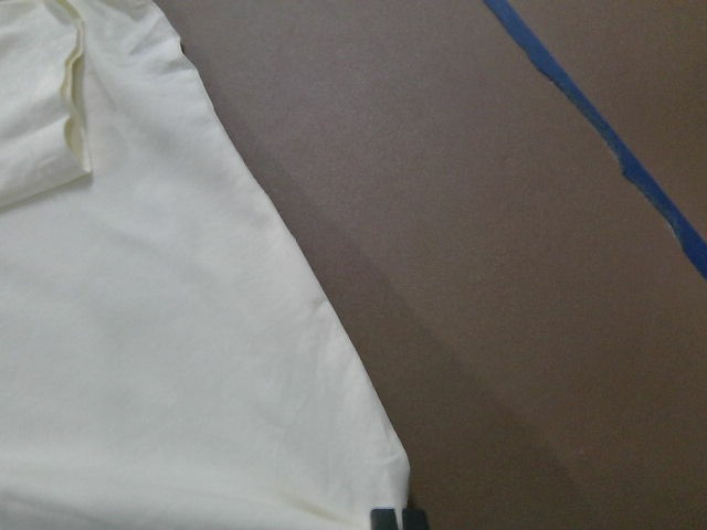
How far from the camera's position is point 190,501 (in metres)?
0.204

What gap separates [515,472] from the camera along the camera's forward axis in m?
0.201

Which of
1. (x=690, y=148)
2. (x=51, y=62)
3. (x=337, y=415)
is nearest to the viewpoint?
(x=337, y=415)

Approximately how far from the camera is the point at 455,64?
0.251 meters

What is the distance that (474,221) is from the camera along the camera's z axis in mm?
230

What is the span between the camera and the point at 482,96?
0.246 m

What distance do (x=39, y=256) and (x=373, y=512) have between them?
196 mm

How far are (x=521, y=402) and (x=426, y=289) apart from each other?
6.0 cm

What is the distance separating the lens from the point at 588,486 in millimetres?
198

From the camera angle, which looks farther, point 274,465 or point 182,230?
point 182,230

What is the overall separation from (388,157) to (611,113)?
0.105 metres

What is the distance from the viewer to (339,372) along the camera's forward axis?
209 millimetres

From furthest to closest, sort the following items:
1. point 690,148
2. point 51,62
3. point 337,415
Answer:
point 51,62, point 690,148, point 337,415

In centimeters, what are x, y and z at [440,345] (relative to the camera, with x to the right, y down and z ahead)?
(3.6, 3.5, 21.7)

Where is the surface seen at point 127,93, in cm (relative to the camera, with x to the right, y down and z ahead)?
(-11.6, -8.7, 26.1)

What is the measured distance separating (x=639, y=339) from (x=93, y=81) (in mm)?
288

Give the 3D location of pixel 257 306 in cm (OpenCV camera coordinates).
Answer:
(-4.3, 1.9, 22.5)

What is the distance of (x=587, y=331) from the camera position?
213 mm

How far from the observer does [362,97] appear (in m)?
0.252

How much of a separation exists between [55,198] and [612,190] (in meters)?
0.263

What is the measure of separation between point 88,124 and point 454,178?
18.6 cm

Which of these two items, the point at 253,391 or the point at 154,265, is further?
the point at 154,265

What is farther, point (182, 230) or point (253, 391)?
point (182, 230)
